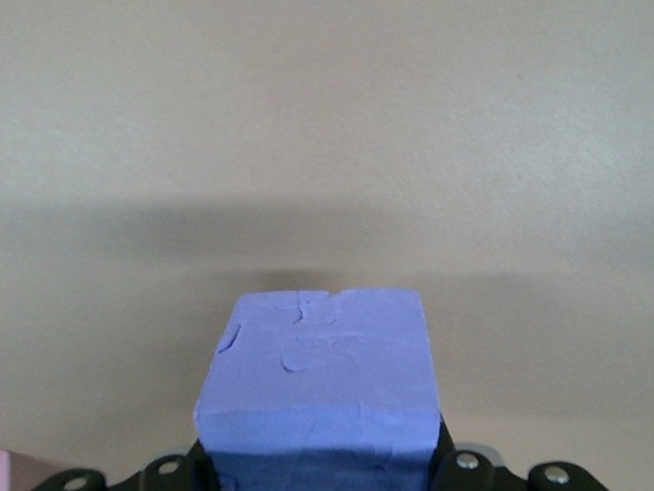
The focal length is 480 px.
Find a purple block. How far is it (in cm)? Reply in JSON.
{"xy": [317, 407], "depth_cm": 10.8}
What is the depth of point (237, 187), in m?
0.25
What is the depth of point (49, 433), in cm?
27.2
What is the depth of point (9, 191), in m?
0.26
